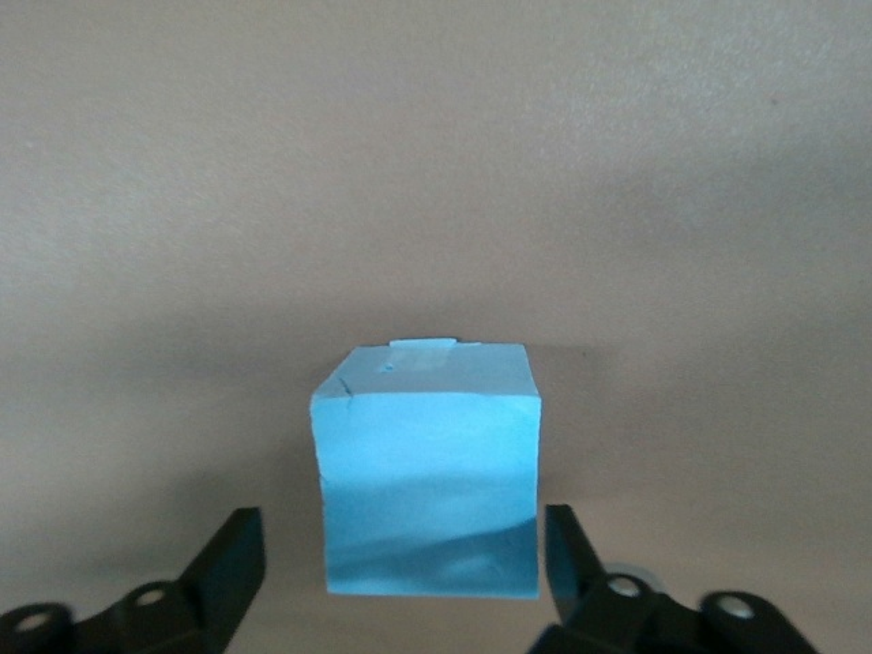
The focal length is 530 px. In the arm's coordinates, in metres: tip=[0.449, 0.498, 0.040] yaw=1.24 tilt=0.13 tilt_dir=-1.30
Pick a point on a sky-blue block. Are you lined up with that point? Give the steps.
Sky-blue block: at (425, 425)
Going straight down, the gripper lands at: (404, 521)
Offset right in the image ≈ 0.009 m
Offset up in the image ≈ 0.040 m
Image right, in the arm's axes = (cos(yaw), sin(yaw)) = (cos(1.24), sin(1.24)) = (0.325, 0.946)
Image up, in the arm's axes = (-sin(yaw), cos(yaw)) = (-0.946, 0.325)
Move = offset right · image right + offset up · image up = 0.009 · (0.325, 0.946) + 0.040 · (-0.946, 0.325) = (-0.035, 0.022) m
New position = tip + move = (0.449, 0.498) + (-0.035, 0.022) = (0.414, 0.520) m
Length of the move = √((-0.035)² + 0.022²) = 0.041 m
Lined up (within 0.02 m)? 0.041 ≥ 0.02, so no
